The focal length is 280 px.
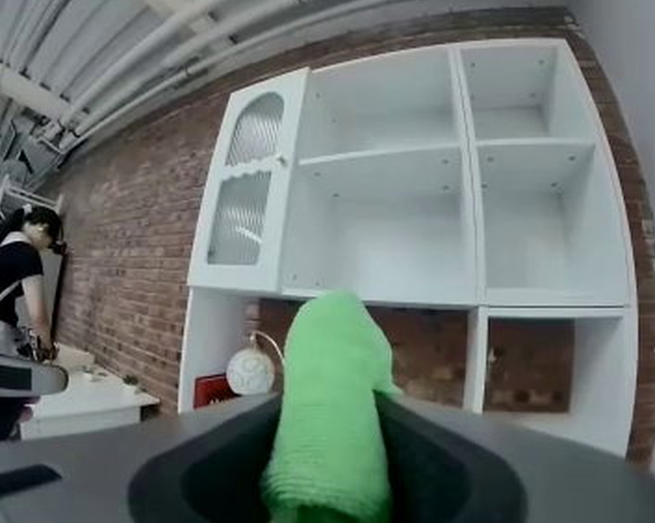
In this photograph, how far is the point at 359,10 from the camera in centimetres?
105.6

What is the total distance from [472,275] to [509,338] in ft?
1.156

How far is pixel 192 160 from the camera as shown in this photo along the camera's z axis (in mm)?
1400

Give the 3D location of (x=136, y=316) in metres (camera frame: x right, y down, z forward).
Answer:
(-1.025, 0.297, 1.332)

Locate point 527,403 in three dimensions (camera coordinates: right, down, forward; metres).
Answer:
(0.535, 0.383, 0.613)

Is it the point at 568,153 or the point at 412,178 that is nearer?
the point at 568,153

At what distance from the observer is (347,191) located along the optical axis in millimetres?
802

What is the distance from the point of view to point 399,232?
2.605 feet

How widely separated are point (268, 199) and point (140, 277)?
3.800 ft

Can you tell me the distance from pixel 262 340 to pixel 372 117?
34.29 inches

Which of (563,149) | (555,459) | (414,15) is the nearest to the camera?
(555,459)

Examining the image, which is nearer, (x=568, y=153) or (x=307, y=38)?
(x=568, y=153)

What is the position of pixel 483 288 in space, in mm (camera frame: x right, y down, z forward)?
(277, 49, 461)

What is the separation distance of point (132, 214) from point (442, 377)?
186.6 cm

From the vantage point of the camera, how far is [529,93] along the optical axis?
644 mm

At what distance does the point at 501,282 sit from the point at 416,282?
0.744ft

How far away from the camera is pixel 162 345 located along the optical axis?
1.197 m

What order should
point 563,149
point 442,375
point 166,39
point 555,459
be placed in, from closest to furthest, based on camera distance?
1. point 555,459
2. point 563,149
3. point 442,375
4. point 166,39

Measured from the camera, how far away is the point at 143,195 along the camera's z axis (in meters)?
1.542

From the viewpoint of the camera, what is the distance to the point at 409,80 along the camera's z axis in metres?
0.716

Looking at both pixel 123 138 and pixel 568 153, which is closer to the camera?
pixel 568 153

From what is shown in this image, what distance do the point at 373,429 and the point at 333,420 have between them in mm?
15

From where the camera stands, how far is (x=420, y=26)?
1.017 m
